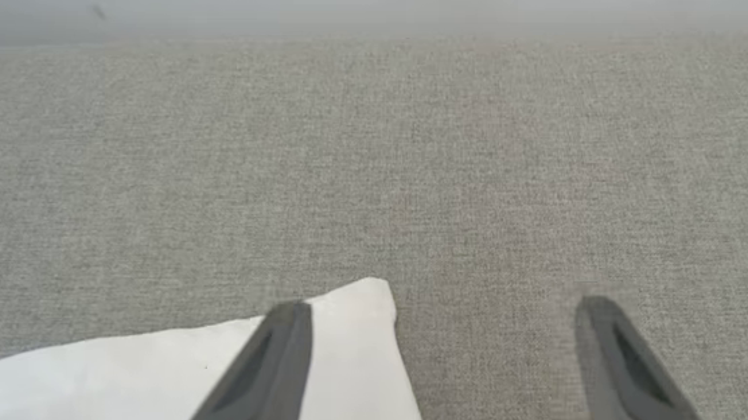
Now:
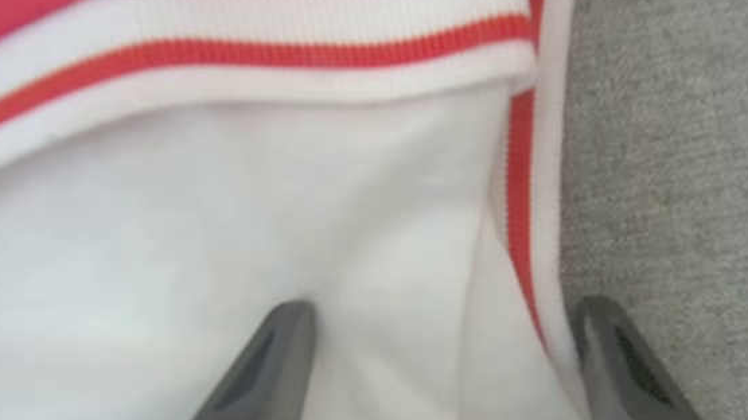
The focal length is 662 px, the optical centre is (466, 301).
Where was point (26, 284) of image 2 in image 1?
out of view
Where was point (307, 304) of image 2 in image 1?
moved
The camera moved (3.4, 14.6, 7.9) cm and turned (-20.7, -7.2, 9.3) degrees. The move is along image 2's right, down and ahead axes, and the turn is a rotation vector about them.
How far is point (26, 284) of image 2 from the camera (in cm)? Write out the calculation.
Same point in image 1: out of view, so can't triangulate
Depth: about 10.1 cm
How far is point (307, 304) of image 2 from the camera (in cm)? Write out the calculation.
Same point in image 1: it moved, so can't triangulate
Depth: about 10.0 cm
